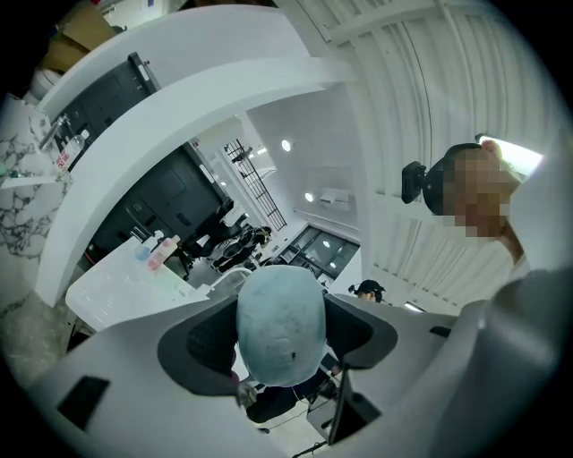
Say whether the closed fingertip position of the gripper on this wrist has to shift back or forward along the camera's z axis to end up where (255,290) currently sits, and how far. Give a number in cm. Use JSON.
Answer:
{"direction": "back", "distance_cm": 2.9}

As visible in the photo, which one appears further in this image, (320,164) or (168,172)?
(320,164)

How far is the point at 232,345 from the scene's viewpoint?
2.77 inches

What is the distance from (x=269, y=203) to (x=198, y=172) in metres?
6.627

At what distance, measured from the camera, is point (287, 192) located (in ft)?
25.061

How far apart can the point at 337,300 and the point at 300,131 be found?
6068mm

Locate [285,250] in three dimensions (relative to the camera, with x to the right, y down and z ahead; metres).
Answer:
(-0.037, 1.192, 7.111)

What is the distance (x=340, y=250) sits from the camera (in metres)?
5.829

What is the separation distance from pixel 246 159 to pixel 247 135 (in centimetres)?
114.7

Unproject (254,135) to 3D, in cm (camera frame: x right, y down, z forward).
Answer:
(-146.7, -441.1, 552.1)

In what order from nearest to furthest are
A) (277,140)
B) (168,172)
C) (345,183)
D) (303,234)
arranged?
(168,172) < (345,183) < (277,140) < (303,234)

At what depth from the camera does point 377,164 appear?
4.420 feet

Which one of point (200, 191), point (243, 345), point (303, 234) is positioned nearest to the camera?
point (243, 345)

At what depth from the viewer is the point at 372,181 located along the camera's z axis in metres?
1.469

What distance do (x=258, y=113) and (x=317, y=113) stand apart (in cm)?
295.4

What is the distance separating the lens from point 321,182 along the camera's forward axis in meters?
5.834

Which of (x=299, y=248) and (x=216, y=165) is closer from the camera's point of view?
(x=216, y=165)

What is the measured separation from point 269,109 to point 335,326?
22.630ft

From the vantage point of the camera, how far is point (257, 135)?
5640 millimetres

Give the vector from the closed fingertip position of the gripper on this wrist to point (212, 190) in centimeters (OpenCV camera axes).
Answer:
(-49.7, -31.3, 70.8)

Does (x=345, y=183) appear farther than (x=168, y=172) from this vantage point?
Yes

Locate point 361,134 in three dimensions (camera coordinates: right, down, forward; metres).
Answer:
(0.769, -0.963, 1.100)

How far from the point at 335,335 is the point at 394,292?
160.81 inches

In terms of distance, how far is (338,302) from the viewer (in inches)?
2.90

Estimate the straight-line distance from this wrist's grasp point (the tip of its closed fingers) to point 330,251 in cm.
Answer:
631.3

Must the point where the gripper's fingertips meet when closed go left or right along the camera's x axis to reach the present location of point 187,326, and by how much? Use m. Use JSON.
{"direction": "left", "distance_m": 0.052}

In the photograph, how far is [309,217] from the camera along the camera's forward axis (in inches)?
295.64
